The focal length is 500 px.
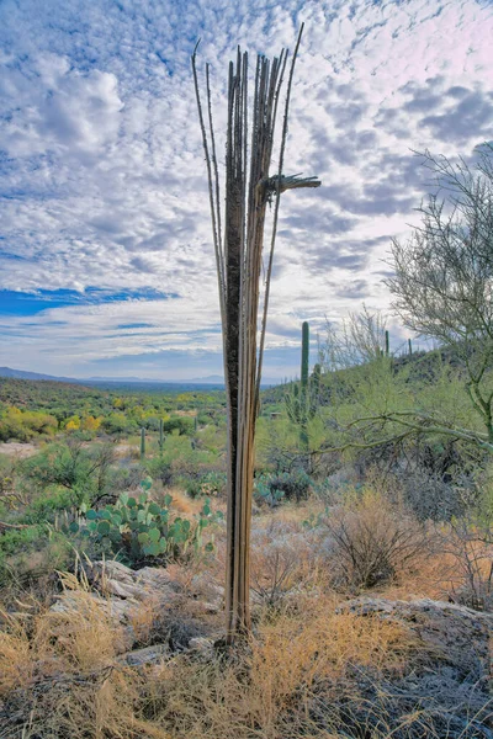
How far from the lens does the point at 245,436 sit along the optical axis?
2662 mm

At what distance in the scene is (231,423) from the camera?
2.73 meters

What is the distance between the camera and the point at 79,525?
16.2 feet

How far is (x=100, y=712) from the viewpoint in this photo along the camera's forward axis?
234 cm

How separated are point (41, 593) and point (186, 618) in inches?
47.5

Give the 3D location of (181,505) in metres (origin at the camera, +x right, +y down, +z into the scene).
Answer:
(-1.09, 2.29, 8.41)

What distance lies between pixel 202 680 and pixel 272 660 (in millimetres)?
380

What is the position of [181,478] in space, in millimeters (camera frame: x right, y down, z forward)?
(-1543, 2601, 11898)

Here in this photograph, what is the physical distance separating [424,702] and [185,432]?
20979 mm

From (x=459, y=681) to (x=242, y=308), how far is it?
2.26 meters

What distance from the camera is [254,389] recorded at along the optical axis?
107 inches

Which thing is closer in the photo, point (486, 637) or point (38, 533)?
point (486, 637)

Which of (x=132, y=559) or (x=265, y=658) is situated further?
(x=132, y=559)

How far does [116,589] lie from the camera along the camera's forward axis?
150 inches

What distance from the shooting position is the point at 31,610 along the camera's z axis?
3.56 meters

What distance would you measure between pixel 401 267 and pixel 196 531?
160 inches

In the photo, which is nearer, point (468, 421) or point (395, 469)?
point (468, 421)

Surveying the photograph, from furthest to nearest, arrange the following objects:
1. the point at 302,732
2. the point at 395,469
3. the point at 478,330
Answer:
the point at 395,469 → the point at 478,330 → the point at 302,732

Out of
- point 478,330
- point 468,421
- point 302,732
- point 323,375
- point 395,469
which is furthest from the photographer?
point 323,375

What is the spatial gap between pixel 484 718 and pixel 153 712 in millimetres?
1565

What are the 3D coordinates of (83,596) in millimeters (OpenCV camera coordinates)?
(-1088, 1516, 3326)

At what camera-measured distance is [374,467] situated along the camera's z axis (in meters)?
8.40

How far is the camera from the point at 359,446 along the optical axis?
738 centimetres
